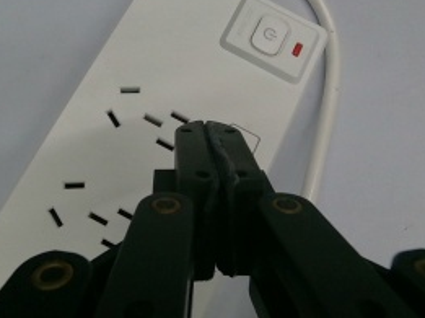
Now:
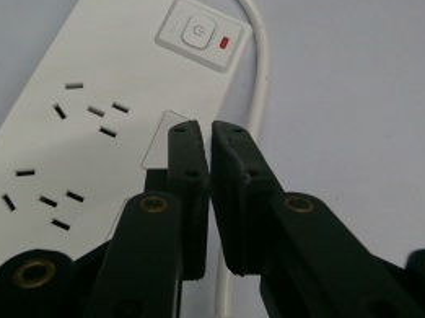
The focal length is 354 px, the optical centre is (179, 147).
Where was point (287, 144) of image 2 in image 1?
[354, 164]
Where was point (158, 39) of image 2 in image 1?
[224, 42]
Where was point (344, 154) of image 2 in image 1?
[416, 179]
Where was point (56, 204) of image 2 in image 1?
[106, 222]
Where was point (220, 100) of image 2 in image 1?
[289, 115]
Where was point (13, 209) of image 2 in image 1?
[60, 225]
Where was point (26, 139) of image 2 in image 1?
[77, 147]
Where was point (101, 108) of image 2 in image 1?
[159, 117]
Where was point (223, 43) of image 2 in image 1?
[296, 50]
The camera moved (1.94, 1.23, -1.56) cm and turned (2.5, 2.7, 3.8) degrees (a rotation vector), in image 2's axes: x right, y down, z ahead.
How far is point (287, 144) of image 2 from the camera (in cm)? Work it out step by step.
Match in image 1: (354, 164)
Lens distortion: small
Without the rotation = (354, 164) rotated by (-2.5, -2.7, -3.8) degrees = (335, 168)
Disparity in x = 335 - 287 = 48 px
Pixels from centre = 335 - 179 = 156 px
Depth = (focal length * move right - pixels from centre * move ahead) / disparity = (354 * 1.94 - 156 * (-1.56)) / 48 = (686.76 - (-243.36)) / 48 = 930.12 / 48 = 19.4 cm
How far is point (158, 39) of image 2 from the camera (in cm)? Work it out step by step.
Match in image 1: (224, 42)
Lens distortion: small
Without the rotation = (224, 42) rotated by (-2.5, -2.7, -3.8) degrees = (200, 57)
Disparity in x = 200 - 158 = 42 px
Pixels from centre = 200 - 179 = 21 px
Depth = (focal length * move right - pixels from centre * move ahead) / disparity = (354 * 1.94 - 21 * (-1.56)) / 42 = (686.76 - (-32.76)) / 42 = 719.52 / 42 = 17.1 cm
